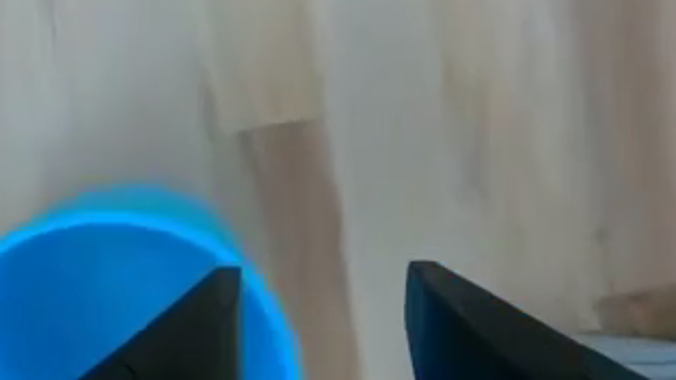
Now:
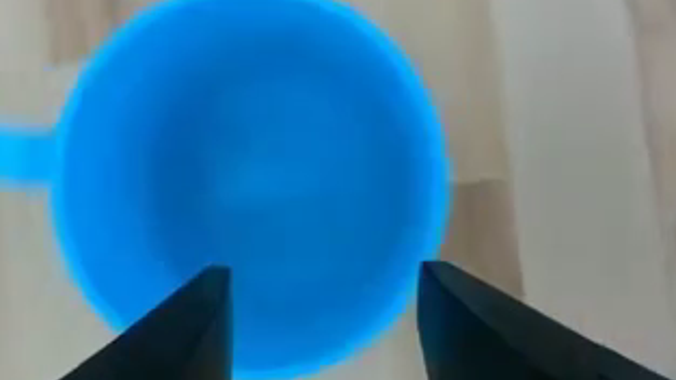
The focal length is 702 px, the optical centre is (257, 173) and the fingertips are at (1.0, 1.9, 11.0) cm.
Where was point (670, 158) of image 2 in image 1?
[464, 89]
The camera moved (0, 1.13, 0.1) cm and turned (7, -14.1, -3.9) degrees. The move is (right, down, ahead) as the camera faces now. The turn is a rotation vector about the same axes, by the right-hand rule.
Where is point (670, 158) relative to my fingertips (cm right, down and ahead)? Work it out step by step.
Same point in image 1: (464, 89)
Lens distortion: small
Corrected for the turn = (464, 89) rotated by (-7, 14.1, 3.9) degrees = (672, 193)
Disparity in y = 193 - 158 = 35 px
Pixels from centre = 193 - 173 = 20 px
Depth = (focal length × move down - pixels from centre × move ahead) / disparity = (702 × 1.13 - 20 × 0.1) / 35 = (793.26 - 2) / 35 = 791.26 / 35 = 22.6 cm
Right of the camera = (x - centre x) × depth / focal length = (670 - 257) × 22.6 / 702 = 13.3 cm
Down from the camera = (y - centre y) × depth / focal length = (158 - 173) × 22.6 / 702 = -0.5 cm
From the fingertips = (right, down, depth) - fingertips = (13.3, -0.5, 22.6) - (1.0, 1.9, 11.0) = (12.3, -2.4, 11.6) cm
Between the fingers? no
